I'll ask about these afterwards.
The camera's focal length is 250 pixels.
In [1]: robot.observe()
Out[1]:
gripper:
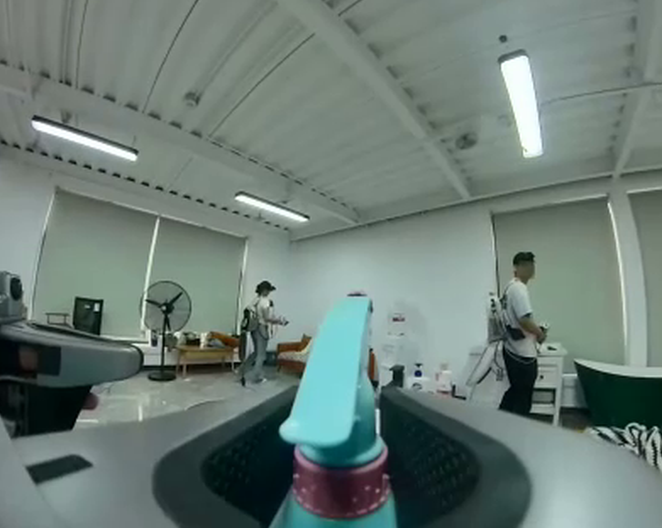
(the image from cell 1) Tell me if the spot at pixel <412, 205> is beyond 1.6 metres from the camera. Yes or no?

Yes.

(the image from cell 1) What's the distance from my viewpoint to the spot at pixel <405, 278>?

Approx. 3.76 metres.

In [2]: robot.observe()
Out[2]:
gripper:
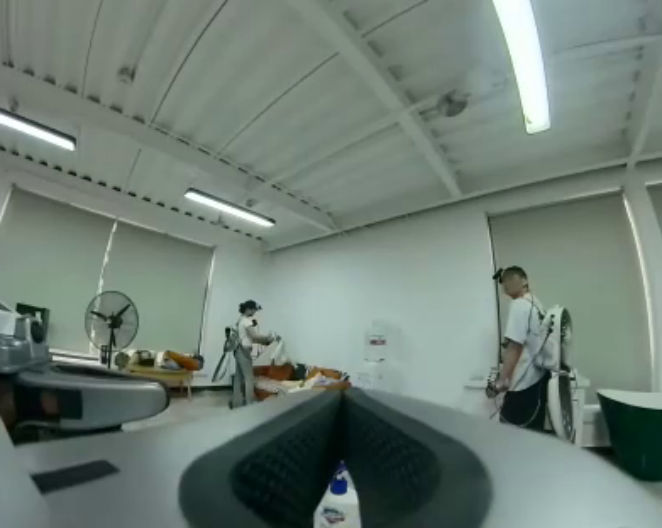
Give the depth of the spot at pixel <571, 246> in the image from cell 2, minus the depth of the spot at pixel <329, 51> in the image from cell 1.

0.47 metres.

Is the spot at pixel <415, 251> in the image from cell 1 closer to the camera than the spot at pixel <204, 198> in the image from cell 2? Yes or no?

No.

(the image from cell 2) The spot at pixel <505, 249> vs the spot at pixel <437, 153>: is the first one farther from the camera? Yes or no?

Yes.

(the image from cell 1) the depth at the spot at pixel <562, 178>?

Approx. 2.23 metres.

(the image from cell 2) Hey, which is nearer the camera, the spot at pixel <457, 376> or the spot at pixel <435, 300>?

The spot at pixel <457, 376>.

